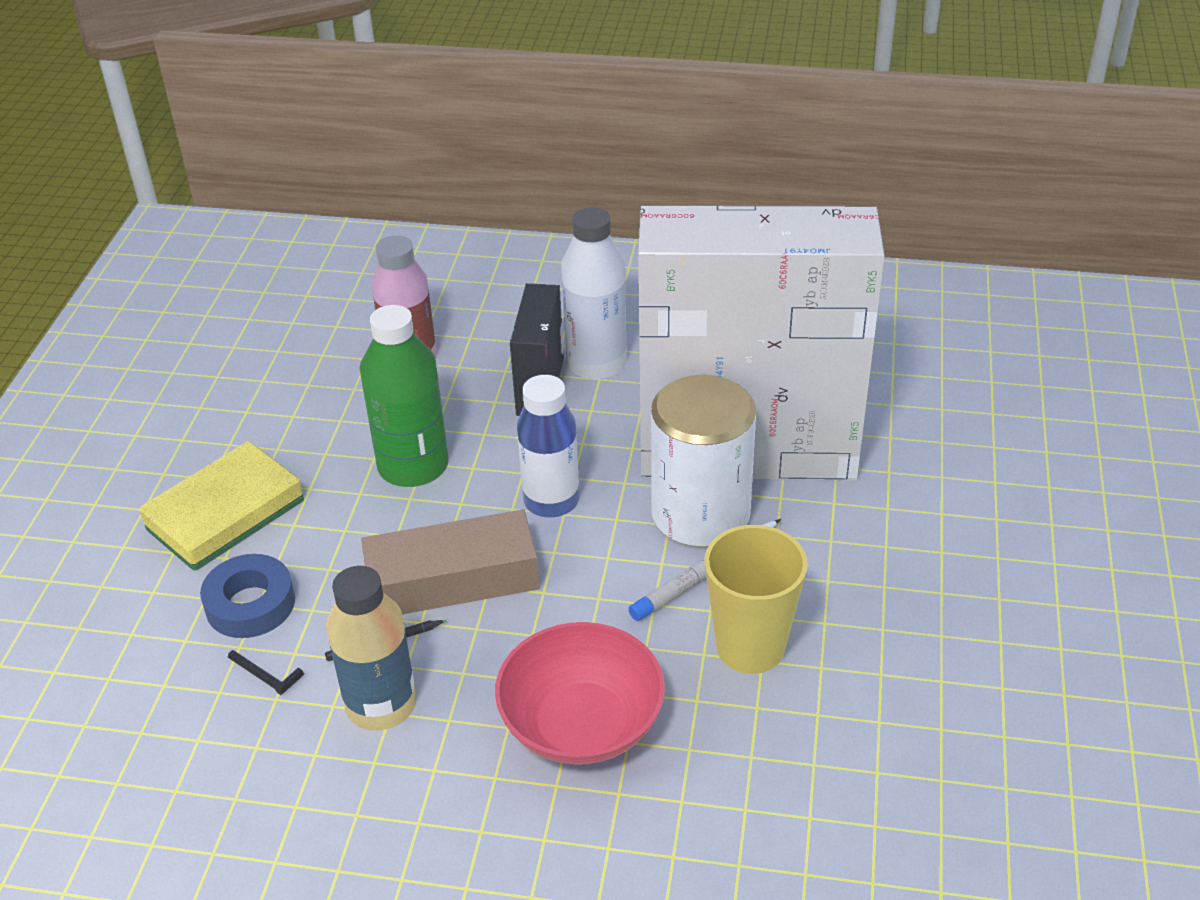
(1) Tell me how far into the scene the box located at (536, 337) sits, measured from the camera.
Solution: 46.0 inches
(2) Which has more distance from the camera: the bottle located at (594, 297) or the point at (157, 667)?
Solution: the bottle located at (594, 297)
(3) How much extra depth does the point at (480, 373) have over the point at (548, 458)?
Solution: 6.7 inches
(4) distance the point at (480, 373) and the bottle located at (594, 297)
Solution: 5.1 inches
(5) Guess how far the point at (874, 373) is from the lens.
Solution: 49.0 inches
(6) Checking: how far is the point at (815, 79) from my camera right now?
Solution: 55.1 inches
